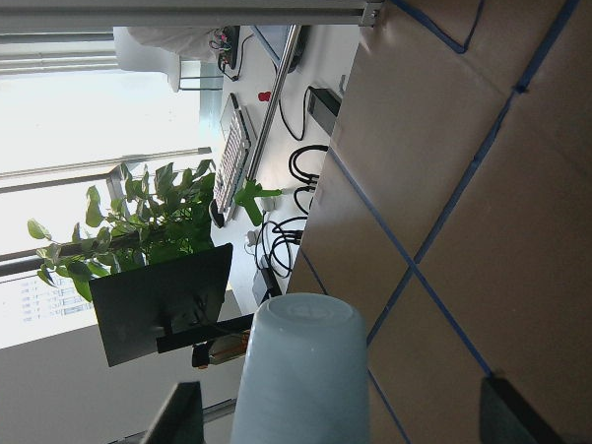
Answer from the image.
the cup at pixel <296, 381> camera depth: 20 cm.
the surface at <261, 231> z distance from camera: 126 cm.
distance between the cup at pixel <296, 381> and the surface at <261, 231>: 107 cm.
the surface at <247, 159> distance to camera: 122 cm.
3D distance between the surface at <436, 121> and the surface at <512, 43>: 11 cm.
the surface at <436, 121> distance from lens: 49 cm.
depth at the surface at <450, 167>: 48 cm.
